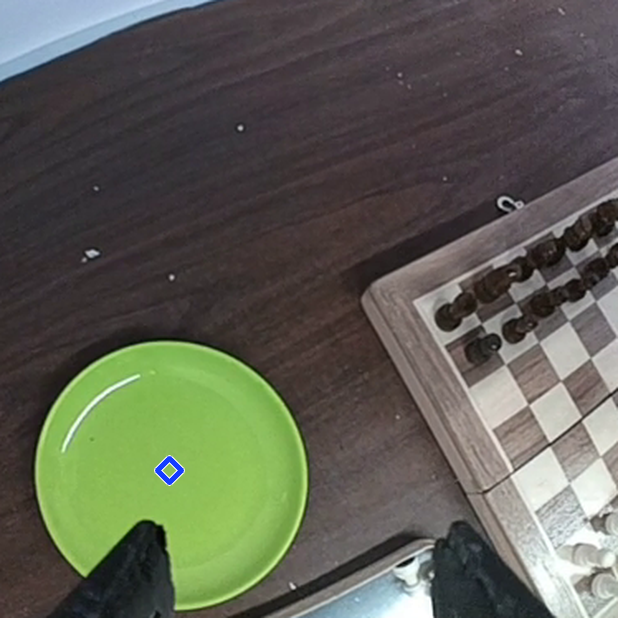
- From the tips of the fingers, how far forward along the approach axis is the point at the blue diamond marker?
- 15.5 cm.
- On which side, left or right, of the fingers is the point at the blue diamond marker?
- Left.
